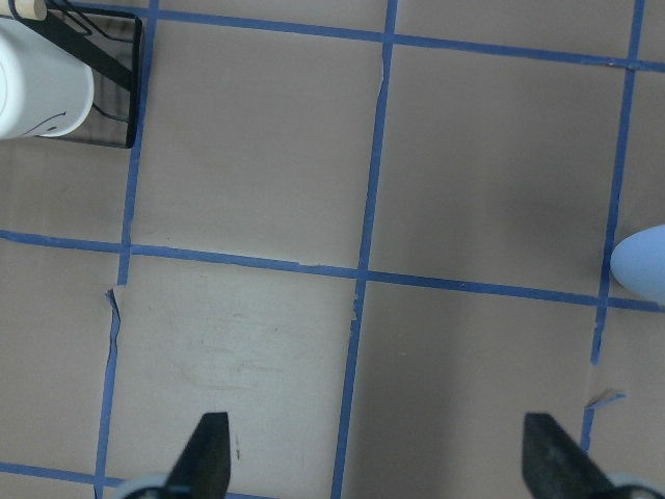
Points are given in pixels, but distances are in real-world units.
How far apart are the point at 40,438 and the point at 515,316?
497 mm

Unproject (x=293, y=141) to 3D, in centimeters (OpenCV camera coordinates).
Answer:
(-4.2, -10.9, 48.1)

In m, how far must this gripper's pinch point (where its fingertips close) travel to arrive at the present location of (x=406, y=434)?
0.350

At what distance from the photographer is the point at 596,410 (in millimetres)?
477

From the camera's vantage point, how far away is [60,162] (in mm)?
486

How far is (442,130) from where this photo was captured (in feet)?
1.570

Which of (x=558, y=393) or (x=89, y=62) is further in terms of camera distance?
(x=558, y=393)

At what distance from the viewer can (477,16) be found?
477 mm

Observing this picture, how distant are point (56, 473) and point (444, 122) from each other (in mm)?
529

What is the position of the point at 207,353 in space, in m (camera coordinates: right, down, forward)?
(-0.129, 0.103, 0.485)

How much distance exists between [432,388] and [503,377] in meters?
0.071

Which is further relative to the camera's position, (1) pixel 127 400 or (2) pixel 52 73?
(1) pixel 127 400

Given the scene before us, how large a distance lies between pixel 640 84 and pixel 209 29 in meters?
0.432

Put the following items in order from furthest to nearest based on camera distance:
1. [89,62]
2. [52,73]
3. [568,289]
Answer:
[568,289] > [89,62] > [52,73]

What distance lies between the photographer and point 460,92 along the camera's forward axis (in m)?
0.478

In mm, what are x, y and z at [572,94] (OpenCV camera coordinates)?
(234, -156, 476)

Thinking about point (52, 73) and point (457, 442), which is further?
point (457, 442)

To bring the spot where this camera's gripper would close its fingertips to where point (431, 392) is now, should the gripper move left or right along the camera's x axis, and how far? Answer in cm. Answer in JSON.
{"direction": "right", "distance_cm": 8.4}

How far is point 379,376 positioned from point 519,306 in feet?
0.509

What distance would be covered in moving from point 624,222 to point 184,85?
0.459m

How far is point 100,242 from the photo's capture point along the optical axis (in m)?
0.486

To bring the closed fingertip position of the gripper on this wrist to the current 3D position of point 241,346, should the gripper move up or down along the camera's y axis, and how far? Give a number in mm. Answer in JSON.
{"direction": "down", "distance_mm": 38}

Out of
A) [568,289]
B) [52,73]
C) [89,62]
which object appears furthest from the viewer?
[568,289]

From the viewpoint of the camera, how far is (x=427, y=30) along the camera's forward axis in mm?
478

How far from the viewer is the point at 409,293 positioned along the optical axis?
48.1cm

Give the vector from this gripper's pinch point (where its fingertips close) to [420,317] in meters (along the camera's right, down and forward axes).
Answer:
(0.072, 0.008, 0.320)

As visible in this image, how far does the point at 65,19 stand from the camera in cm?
46.5
